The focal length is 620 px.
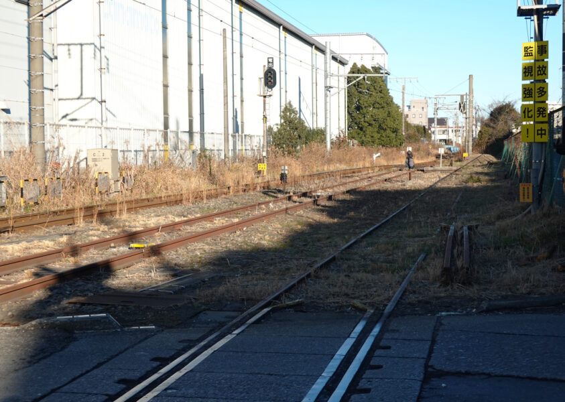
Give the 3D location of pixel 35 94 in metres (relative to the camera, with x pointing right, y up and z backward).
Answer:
(-6.53, 2.81, -16.28)

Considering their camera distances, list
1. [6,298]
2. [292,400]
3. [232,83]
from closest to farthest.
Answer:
[292,400]
[6,298]
[232,83]

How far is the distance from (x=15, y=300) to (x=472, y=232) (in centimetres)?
814

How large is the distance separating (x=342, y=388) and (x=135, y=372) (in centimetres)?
158

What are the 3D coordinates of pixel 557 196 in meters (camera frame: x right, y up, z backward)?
(5.72, 0.09, -12.80)

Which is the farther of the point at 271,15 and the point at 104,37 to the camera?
the point at 271,15

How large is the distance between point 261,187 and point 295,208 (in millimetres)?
8576

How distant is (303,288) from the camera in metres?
7.67

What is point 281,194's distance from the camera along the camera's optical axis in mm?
22797

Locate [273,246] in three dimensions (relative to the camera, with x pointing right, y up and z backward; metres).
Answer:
(-0.16, -0.84, -11.44)

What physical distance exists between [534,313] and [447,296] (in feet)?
3.42

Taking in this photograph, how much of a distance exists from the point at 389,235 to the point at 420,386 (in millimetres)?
8565

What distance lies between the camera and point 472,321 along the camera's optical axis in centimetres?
597

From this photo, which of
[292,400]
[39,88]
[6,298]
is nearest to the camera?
[292,400]

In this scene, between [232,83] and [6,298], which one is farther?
[232,83]

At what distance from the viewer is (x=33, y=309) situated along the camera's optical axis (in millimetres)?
6758

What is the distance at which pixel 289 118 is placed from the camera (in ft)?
143

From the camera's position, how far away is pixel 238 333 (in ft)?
18.5

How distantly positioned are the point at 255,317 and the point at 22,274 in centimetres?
421

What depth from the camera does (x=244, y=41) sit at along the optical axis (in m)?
42.8

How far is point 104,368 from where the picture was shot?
471cm

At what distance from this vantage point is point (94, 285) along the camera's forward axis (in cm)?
805
